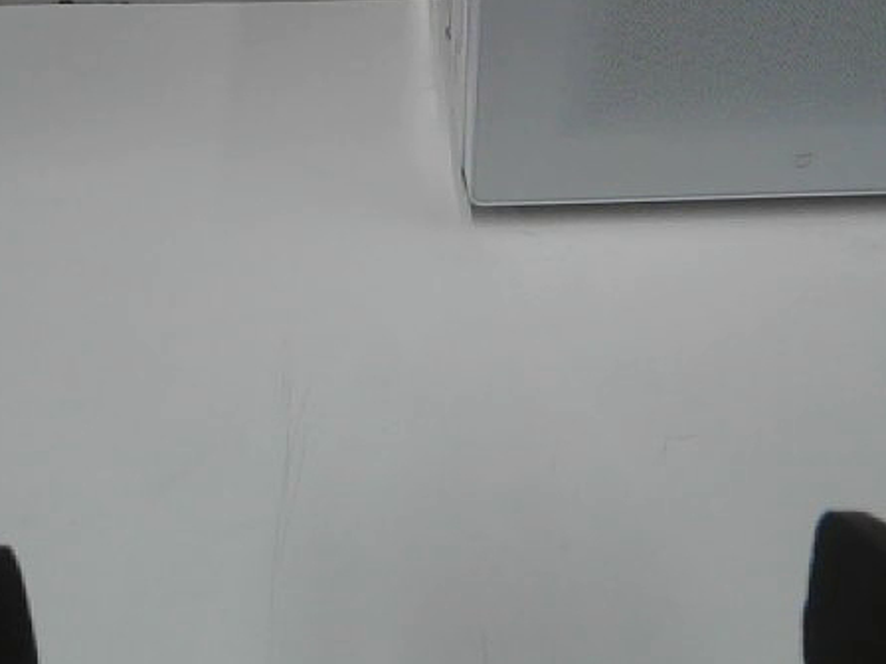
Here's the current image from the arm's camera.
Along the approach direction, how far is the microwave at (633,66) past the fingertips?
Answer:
400 mm
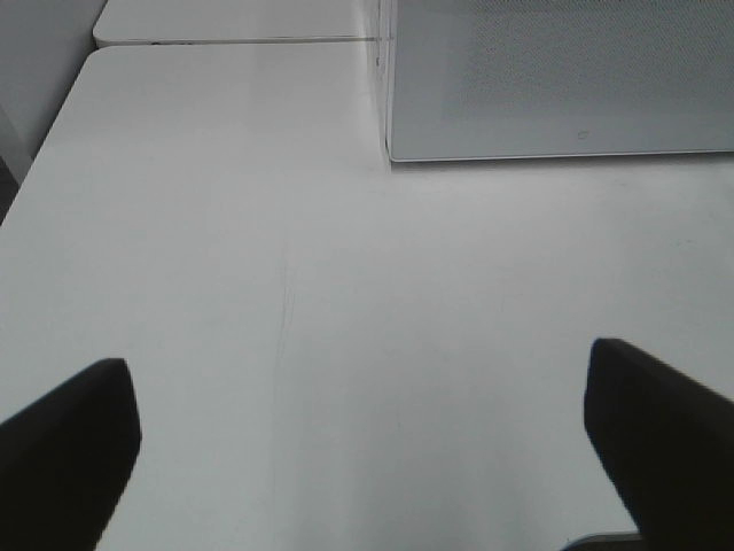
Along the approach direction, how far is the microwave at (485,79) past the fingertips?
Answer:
401 mm
